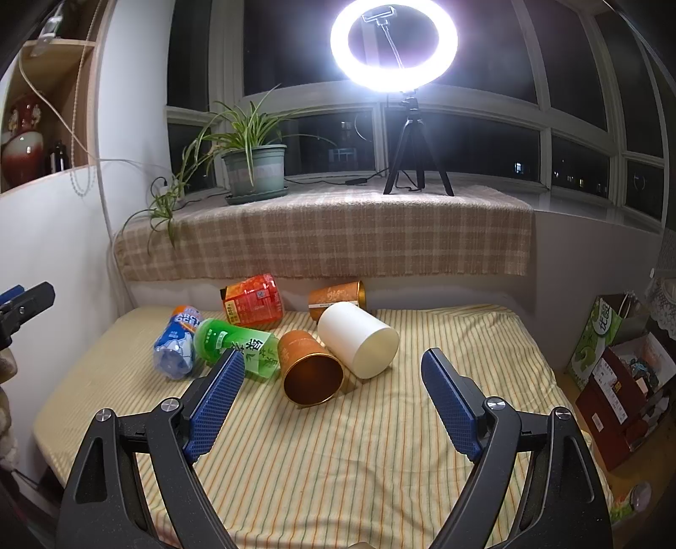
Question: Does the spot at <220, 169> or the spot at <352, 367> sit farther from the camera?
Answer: spot at <220, 169>

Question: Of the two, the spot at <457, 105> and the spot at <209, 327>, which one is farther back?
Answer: spot at <457, 105>

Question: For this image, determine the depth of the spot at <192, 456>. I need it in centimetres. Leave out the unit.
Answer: 5.6

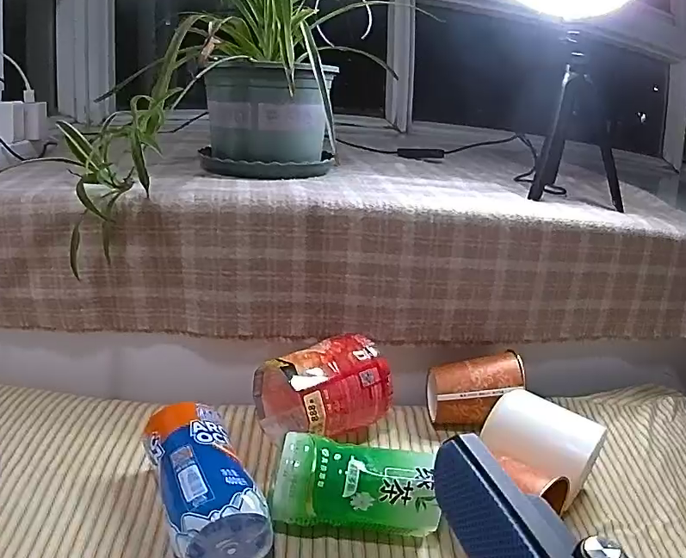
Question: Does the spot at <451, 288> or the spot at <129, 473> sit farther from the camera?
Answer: spot at <451, 288>

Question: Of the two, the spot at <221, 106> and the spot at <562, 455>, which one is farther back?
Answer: spot at <221, 106>

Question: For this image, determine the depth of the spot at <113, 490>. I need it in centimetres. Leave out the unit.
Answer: 34.7

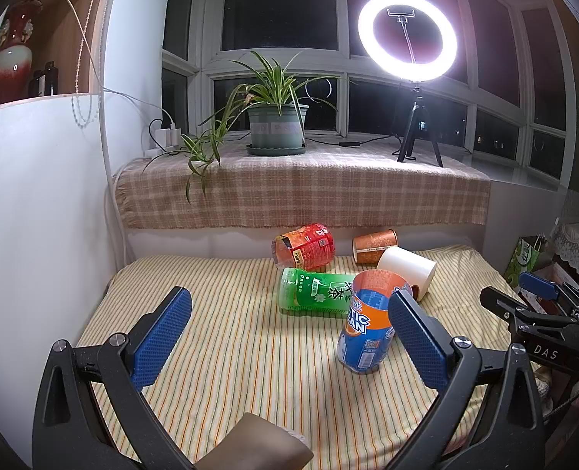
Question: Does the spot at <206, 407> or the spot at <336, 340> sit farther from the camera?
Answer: spot at <336, 340>

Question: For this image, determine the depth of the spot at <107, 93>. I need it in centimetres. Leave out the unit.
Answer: 33.0

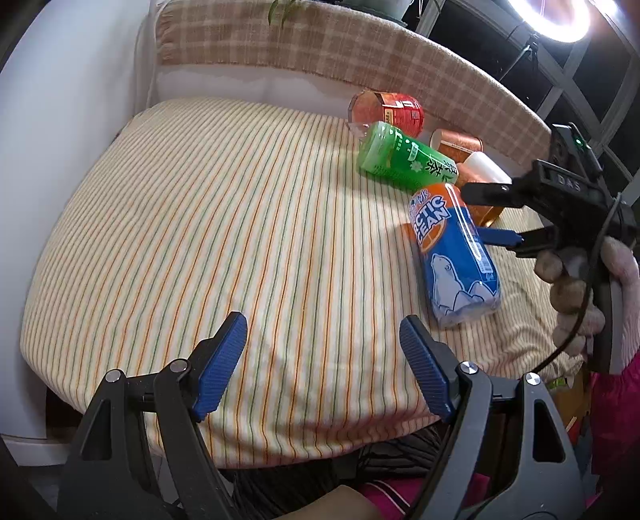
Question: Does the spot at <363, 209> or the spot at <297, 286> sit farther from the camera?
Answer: spot at <363, 209>

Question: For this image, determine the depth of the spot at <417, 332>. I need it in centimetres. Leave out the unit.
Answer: 9.2

